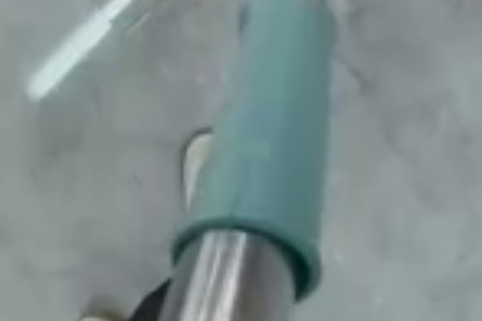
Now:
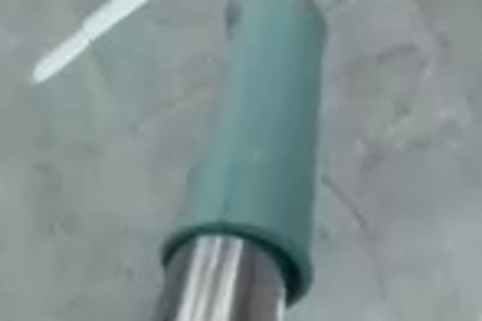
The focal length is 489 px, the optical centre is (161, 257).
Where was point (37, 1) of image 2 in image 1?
out of view
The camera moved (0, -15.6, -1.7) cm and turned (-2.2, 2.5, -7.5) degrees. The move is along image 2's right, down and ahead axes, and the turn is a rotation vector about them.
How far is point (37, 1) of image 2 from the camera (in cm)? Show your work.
Match in image 1: out of view, so can't triangulate
Estimated depth ≈ 64.9 cm
